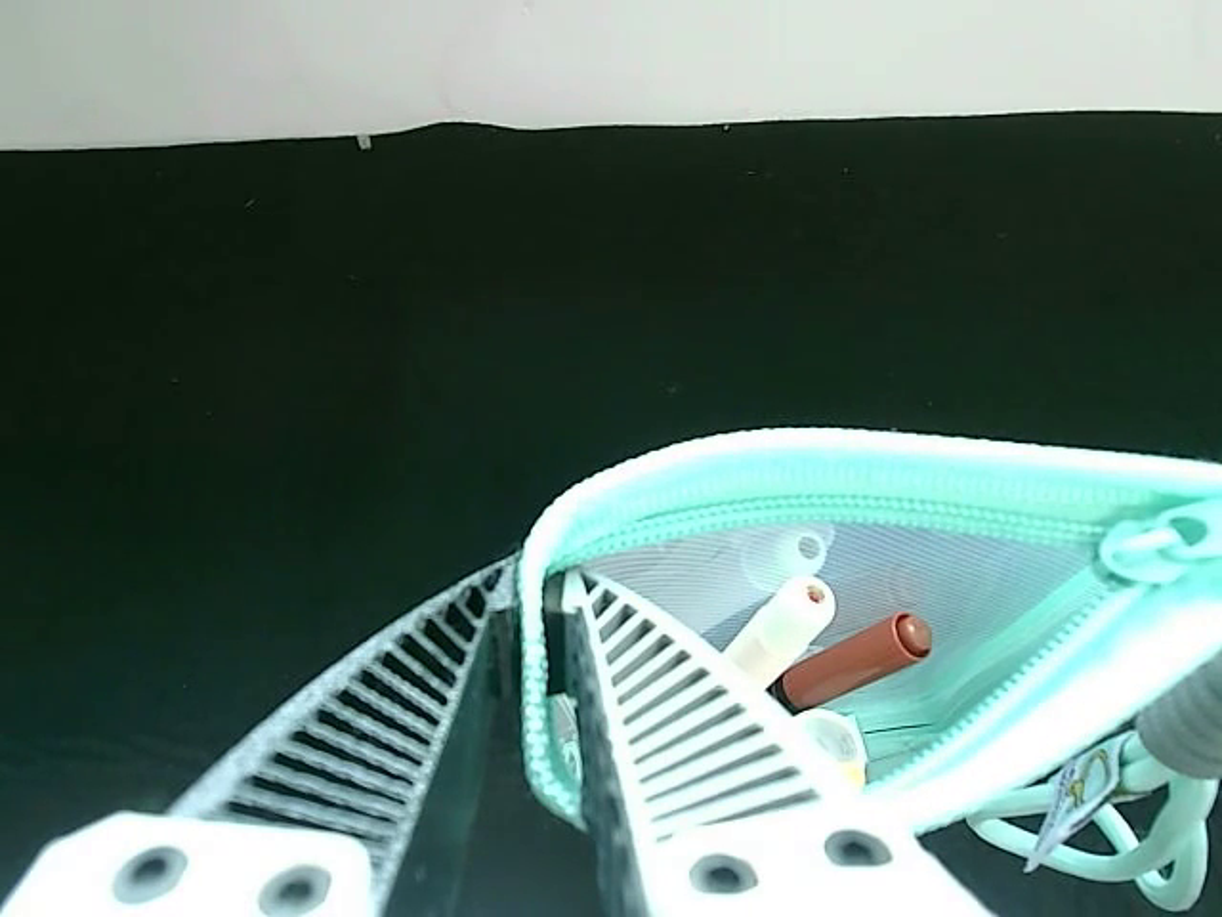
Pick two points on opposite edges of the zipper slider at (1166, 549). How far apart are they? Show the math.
Actual size ≈ 1.1 cm
Edge pixels: (1157, 516), (1174, 579)
Size in pixels = √((1174 − 1157)² + (579 − 516)²) = 65 px
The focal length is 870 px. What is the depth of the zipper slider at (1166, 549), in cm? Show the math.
Depth = focal length × actual size ÷ size in pixels = 870 × 1.1 ÷ 65 = 14.7 cm
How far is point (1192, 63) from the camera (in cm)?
33.4
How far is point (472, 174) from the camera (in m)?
0.323
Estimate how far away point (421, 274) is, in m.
0.314
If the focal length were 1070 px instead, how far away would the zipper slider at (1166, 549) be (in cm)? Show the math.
Depth = focal length × actual size ÷ size in pixels = 1070 × 1.1 ÷ 65 = 18.1 cm
